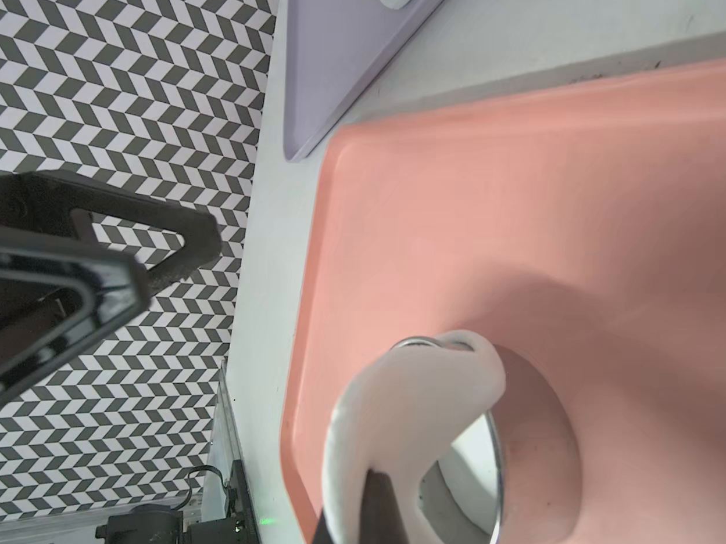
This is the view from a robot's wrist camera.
Tell me the distance from the viewpoint to pixel (315, 514). Tell me briefly.
The camera is 279 millimetres from pixel (315, 514).

Tell me the distance from the viewpoint to pixel (0, 461). Tell me briefly.
The camera is 575 millimetres from pixel (0, 461).

Tell me the distance from the viewpoint to pixel (519, 368). Tell me briefly.
The camera is 136 millimetres from pixel (519, 368).

Tell me the distance from the viewpoint to pixel (275, 280). Tell me briefly.
The camera is 425 millimetres from pixel (275, 280).

Tell me the distance from the viewpoint to pixel (551, 461). Tell me briefly.
The camera is 116 millimetres from pixel (551, 461).

Tell me the distance from the viewpoint to pixel (292, 143). Tell me briefly.
The camera is 377 millimetres from pixel (292, 143).

is pixel (139, 333) further away than 1000 millimetres from cam
Yes or no?
no

Estimate the real-world distance between pixel (292, 143) and pixel (551, 461). Tell me briefly.
Somewhere around 333 millimetres.

